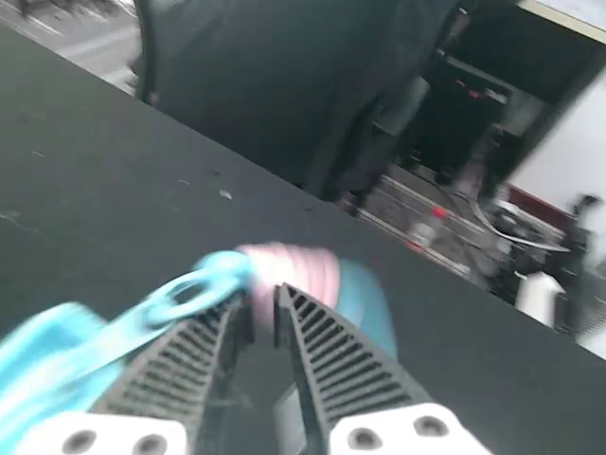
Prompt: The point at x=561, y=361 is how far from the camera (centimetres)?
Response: The depth is 35 centimetres.

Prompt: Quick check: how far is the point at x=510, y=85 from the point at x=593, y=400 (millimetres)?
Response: roughly 1043 millimetres

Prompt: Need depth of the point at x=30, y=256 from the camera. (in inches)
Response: The camera is 13 inches from the point at x=30, y=256.

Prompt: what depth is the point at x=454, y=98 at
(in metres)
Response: About 1.24 metres from the camera.

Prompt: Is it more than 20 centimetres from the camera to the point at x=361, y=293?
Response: Yes

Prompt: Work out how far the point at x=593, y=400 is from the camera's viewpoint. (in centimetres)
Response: I'd estimate 33 centimetres.

